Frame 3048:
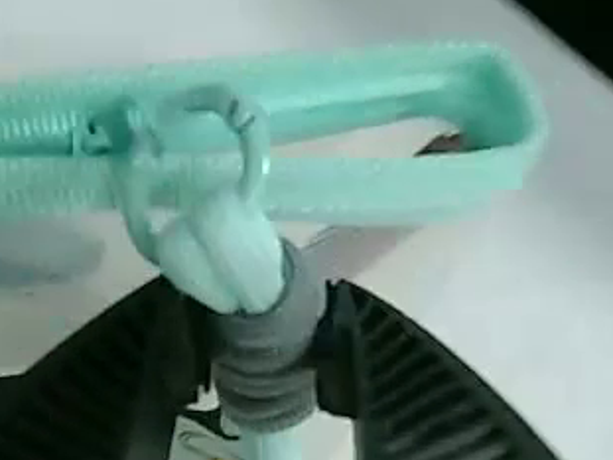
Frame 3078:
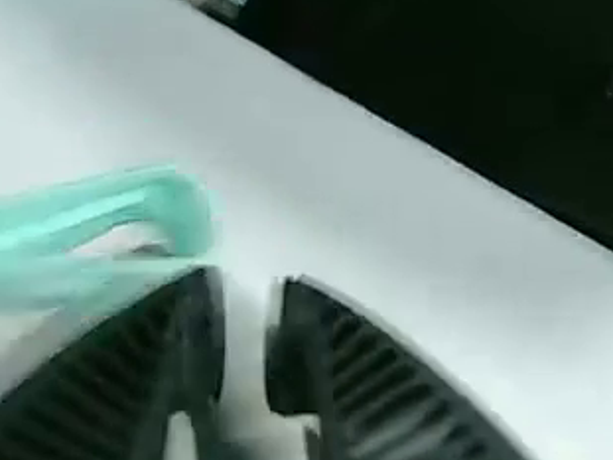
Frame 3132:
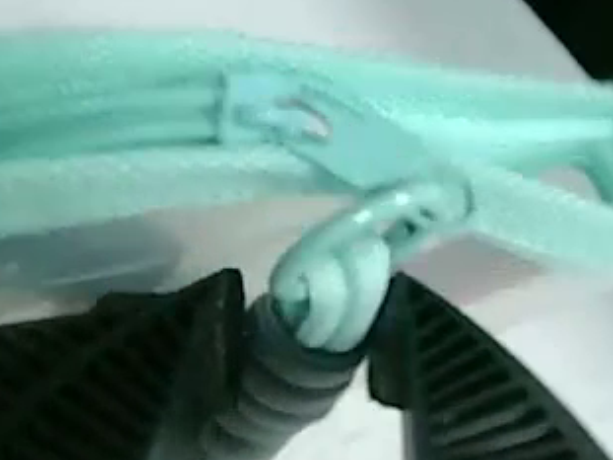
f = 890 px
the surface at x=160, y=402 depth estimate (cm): 10.6
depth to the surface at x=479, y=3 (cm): 47.2
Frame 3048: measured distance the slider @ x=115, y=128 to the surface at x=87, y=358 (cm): 3.7
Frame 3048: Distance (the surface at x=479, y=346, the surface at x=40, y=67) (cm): 22.6
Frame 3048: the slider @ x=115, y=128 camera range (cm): 13.1
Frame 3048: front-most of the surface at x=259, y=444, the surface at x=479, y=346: surface at x=259, y=444
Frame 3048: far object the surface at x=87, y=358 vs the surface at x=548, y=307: surface at x=548, y=307
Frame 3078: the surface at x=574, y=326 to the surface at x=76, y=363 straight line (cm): 40.4
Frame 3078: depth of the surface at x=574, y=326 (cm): 47.5
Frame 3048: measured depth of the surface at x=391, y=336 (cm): 12.1
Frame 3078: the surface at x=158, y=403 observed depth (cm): 10.6
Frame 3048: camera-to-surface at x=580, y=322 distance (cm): 40.4
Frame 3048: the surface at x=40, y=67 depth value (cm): 38.7
